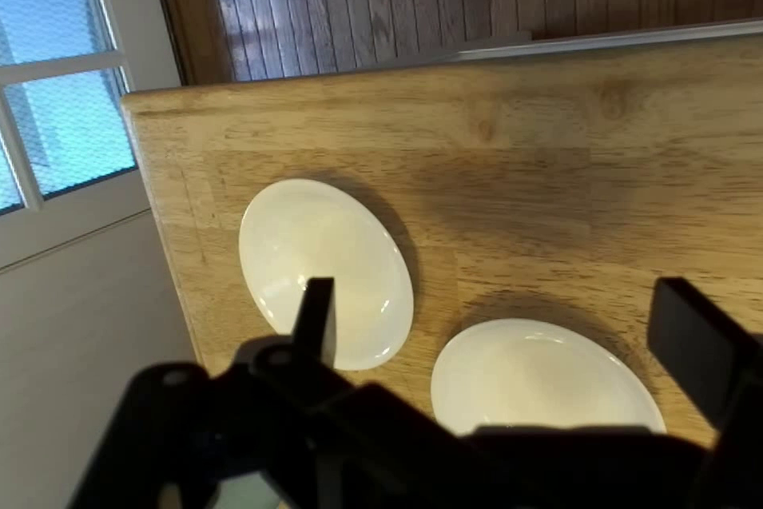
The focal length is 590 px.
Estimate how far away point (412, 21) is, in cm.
130.8
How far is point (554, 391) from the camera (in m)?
0.354
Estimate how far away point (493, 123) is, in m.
0.316
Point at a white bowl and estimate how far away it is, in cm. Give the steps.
Pixel: (311, 234)
Edges: (242, 220), (411, 323)
Apparent size = sqrt((411 - 242)^2 + (323 - 220)^2) = 198 px
Real size: about 13.3 cm
Distance = focal length * real size / apparent size = 590 * 13.3 / 198 = 39.6 cm
